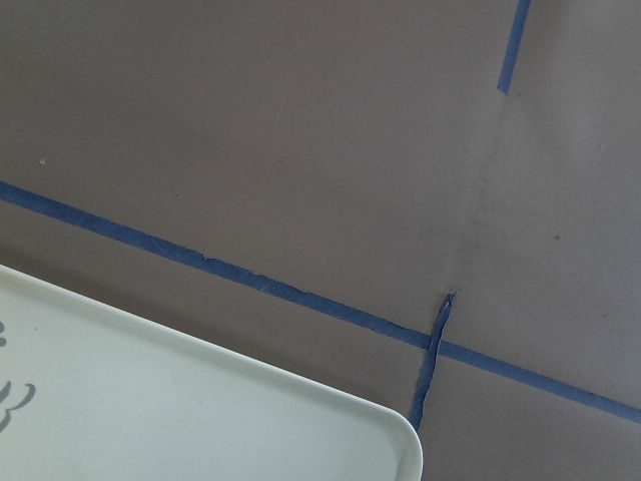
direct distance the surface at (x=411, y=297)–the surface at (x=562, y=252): 134 mm
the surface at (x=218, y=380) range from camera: 283 mm
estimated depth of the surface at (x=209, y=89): 309 mm
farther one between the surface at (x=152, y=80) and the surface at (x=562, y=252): The surface at (x=562, y=252)
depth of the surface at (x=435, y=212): 339 mm
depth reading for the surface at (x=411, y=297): 325 mm
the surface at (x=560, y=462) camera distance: 338 mm
